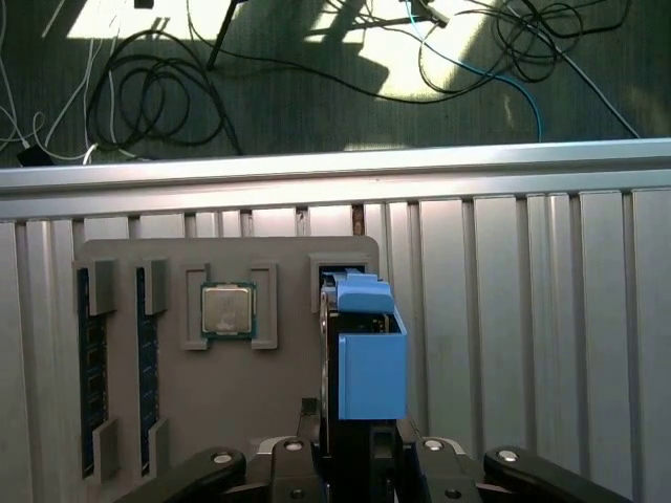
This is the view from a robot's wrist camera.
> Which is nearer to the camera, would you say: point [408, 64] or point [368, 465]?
point [368, 465]
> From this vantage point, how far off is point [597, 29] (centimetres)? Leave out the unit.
113.7
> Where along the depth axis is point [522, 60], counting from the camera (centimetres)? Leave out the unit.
113.7
